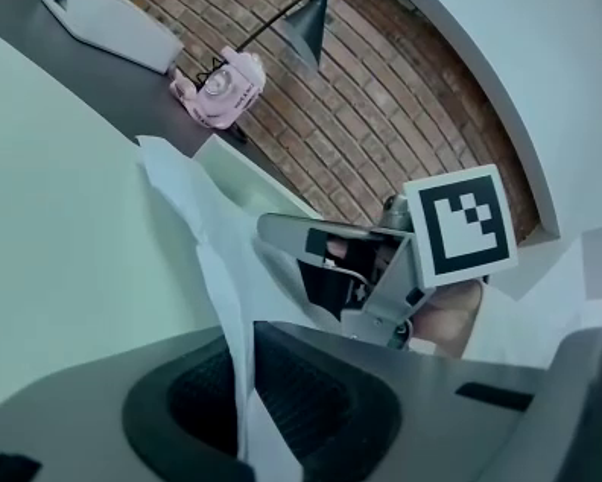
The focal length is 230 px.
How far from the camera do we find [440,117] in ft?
2.113

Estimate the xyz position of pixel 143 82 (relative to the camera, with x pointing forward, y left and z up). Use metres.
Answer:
(0.262, 0.247, 0.260)

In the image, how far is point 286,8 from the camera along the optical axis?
1.311 ft

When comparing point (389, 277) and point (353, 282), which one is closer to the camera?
point (389, 277)

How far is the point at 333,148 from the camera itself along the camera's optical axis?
2.232 ft

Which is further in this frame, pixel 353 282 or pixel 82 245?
pixel 353 282

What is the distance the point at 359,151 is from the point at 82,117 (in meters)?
0.697

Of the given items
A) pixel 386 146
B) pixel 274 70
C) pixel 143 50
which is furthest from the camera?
pixel 386 146

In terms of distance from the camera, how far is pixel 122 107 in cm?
17.6

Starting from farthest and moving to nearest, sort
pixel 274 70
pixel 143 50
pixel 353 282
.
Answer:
pixel 274 70, pixel 143 50, pixel 353 282

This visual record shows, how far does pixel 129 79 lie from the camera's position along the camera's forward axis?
0.228 metres

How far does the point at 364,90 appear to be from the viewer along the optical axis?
0.614 metres

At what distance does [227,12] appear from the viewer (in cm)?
49.3

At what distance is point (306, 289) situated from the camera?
22.3cm

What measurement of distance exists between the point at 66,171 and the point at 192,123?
299 millimetres

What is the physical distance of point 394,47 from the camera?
0.561m

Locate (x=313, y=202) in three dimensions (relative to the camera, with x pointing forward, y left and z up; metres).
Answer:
(0.745, -0.044, 0.122)

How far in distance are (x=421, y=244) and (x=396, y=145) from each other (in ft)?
2.183

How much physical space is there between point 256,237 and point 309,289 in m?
0.071

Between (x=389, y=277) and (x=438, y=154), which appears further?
(x=438, y=154)

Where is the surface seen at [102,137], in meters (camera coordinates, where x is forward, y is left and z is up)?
(0.122, 0.149, 0.078)

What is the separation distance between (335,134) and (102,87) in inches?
24.40

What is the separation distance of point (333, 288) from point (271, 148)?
578mm
